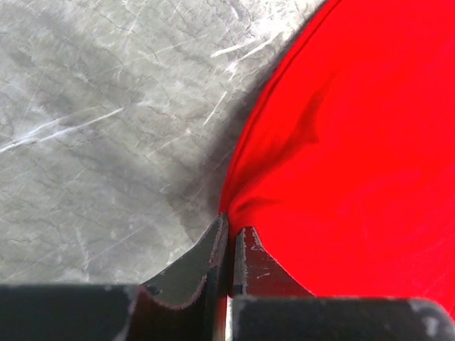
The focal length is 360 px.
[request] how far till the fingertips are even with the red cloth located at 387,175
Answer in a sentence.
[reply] The forward distance from the fingertips along the gripper's pointing direction to the red cloth located at 387,175 is 11 centimeters.
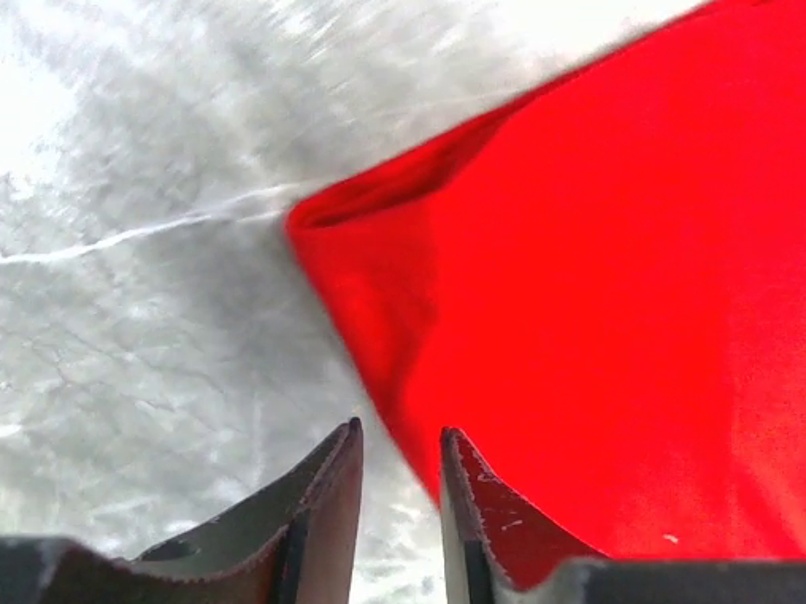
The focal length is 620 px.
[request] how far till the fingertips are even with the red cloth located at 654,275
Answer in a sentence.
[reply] The forward distance from the fingertips along the gripper's pointing direction to the red cloth located at 654,275 is 5 centimeters.
